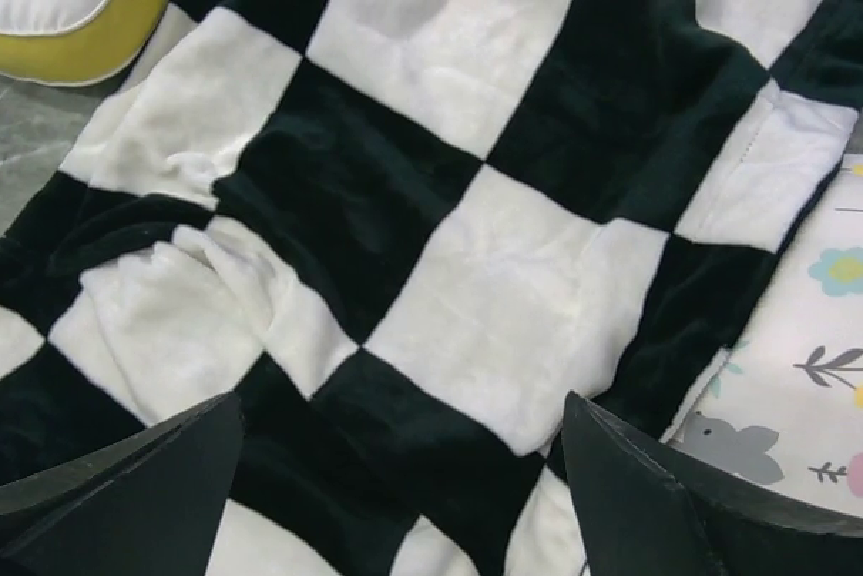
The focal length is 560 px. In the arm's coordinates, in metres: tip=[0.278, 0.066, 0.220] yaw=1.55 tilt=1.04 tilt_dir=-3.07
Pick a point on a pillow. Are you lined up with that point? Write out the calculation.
Pillow: pixel (47, 42)
Spot straight below the gripper: (460, 420)
Error right in the picture: about -0.269 m
Error up in the picture: about 0.247 m
Picture right, in the arm's axes = (cos(yaw), sin(yaw)) = (cos(1.55), sin(1.55)) = (0.021, 1.000)
Picture up, in the arm's axes = (-sin(yaw), cos(yaw)) = (-1.000, 0.021)
Move = error right * picture right + error up * picture up = -0.269 * (0.021, 1.000) + 0.247 * (-1.000, 0.021) = (-0.253, -0.264) m
New position = tip + move = (0.278, 0.066) + (-0.253, -0.264) = (0.025, -0.198) m
Length of the move = sqrt((-0.253)^2 + (-0.264)^2) = 0.366 m
Lined up (within 0.02 m)? 0.366 >= 0.02, so no
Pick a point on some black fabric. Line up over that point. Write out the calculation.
Black fabric: pixel (345, 186)
Spot straight below the gripper: (460, 420)
Error right in the picture: about -0.079 m
Error up in the picture: about 0.157 m
Picture right, in the arm's axes = (cos(yaw), sin(yaw)) = (cos(1.55), sin(1.55)) = (0.021, 1.000)
Picture up, in the arm's axes = (-sin(yaw), cos(yaw)) = (-1.000, 0.021)
Move = error right * picture right + error up * picture up = -0.079 * (0.021, 1.000) + 0.157 * (-1.000, 0.021) = (-0.159, -0.076) m
New position = tip + move = (0.278, 0.066) + (-0.159, -0.076) = (0.119, -0.010) m
Length of the move = sqrt((-0.159)^2 + (-0.076)^2) = 0.176 m
Lined up to begin with (within 0.02 m)? 0.176 >= 0.02, so no
